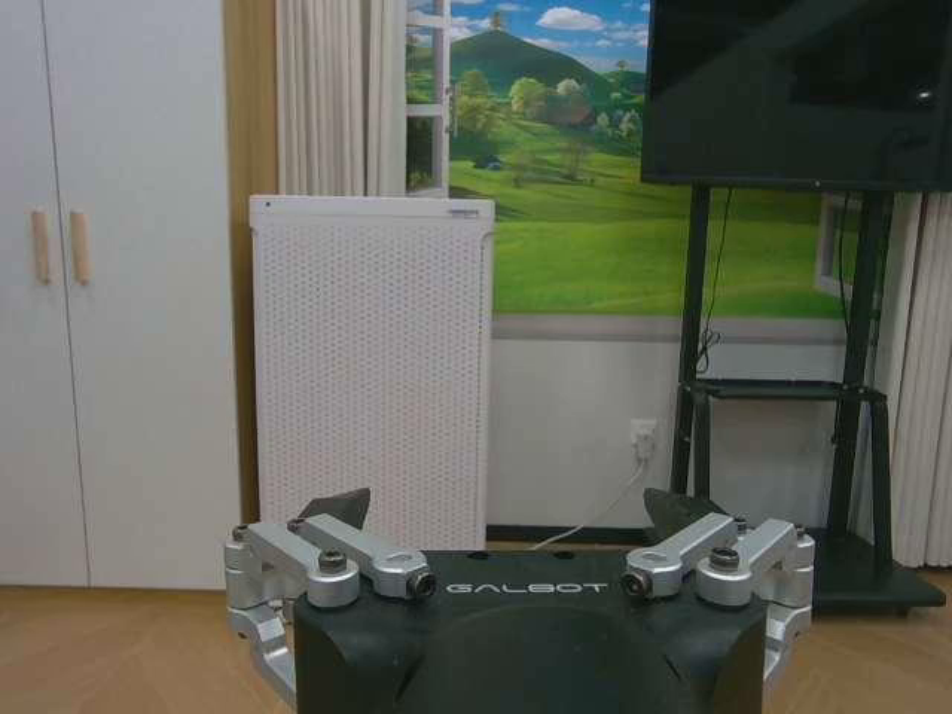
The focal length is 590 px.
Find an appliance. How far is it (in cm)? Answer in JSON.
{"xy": [372, 371], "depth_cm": 138.5}
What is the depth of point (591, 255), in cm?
184.8
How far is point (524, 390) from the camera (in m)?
1.921
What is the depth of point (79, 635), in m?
1.413
